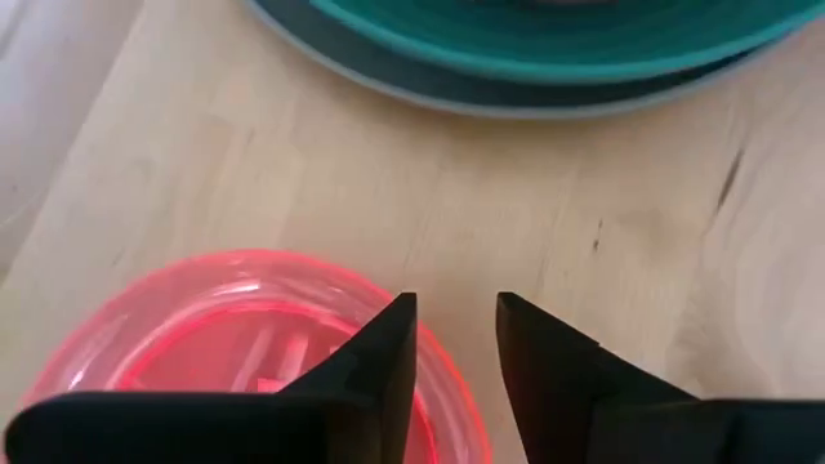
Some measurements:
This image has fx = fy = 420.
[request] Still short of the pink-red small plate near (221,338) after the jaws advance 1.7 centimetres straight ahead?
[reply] yes
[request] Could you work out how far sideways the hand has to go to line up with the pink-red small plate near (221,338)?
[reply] left: 3.2 inches
